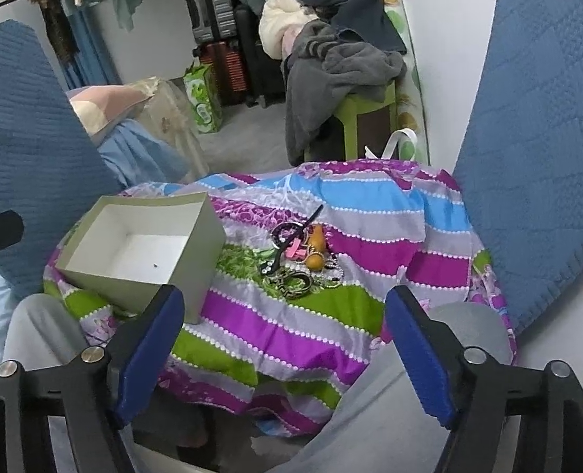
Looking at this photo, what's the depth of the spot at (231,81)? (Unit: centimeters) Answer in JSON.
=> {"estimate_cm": 172.3}
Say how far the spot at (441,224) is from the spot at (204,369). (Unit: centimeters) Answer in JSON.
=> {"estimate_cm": 44.8}
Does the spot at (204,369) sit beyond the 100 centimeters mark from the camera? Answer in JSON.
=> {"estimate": false}
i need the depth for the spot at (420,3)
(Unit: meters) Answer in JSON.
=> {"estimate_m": 0.731}
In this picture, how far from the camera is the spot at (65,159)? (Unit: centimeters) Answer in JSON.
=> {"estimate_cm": 51.1}
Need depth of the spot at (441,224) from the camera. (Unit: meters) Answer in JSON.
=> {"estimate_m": 0.521}
